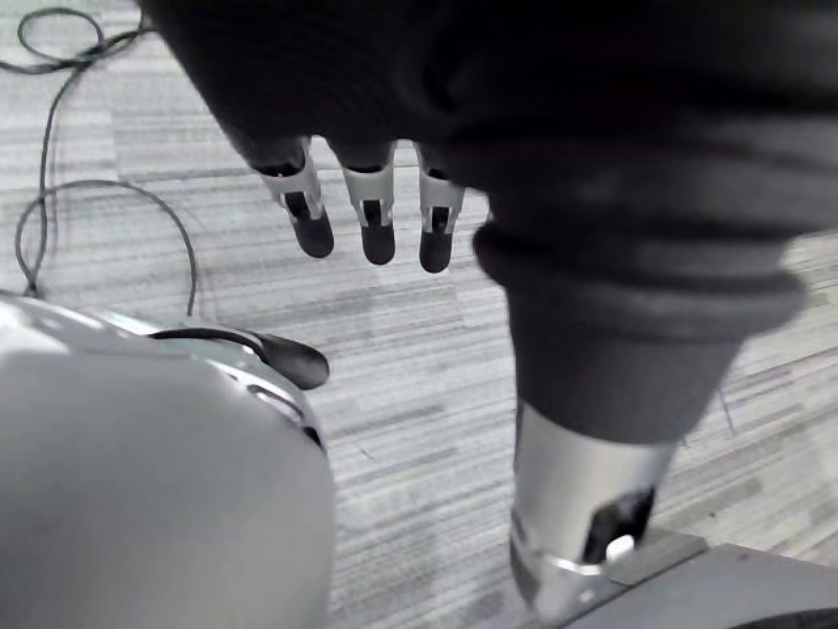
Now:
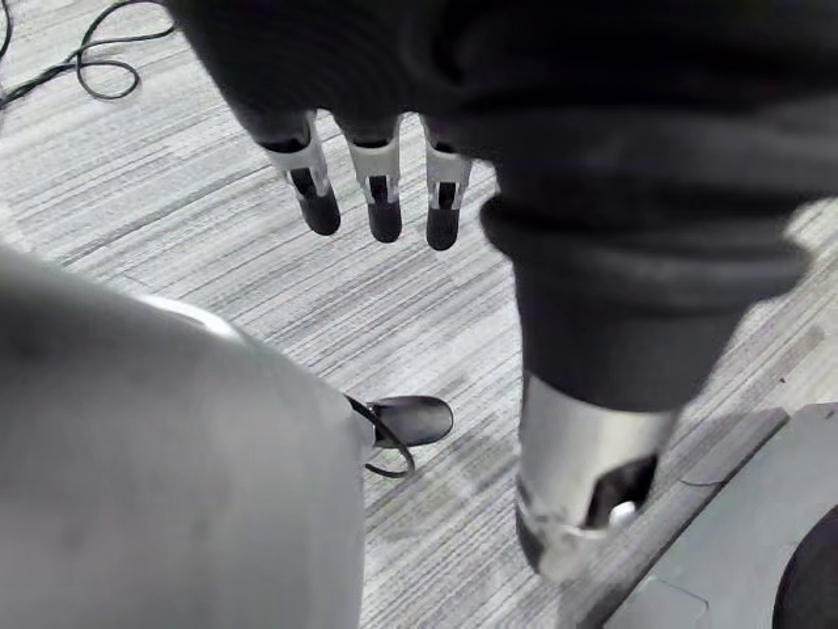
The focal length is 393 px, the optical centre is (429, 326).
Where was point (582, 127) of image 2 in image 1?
on the gripper
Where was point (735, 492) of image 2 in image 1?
[639, 598]
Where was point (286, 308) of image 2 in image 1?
[307, 290]
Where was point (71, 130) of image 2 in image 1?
hidden
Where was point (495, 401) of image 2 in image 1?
[457, 439]
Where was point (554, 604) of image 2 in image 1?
out of view
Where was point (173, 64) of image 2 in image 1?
hidden
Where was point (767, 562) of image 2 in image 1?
out of view
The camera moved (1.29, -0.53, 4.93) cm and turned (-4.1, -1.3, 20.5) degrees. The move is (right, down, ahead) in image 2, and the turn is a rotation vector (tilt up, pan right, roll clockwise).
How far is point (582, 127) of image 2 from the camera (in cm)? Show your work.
In image 1: it moves with the camera, so can't triangulate
Estimated depth ≈ 4.2 cm
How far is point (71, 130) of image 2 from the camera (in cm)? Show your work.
In image 1: hidden, so can't triangulate
Estimated depth ≈ 53.4 cm
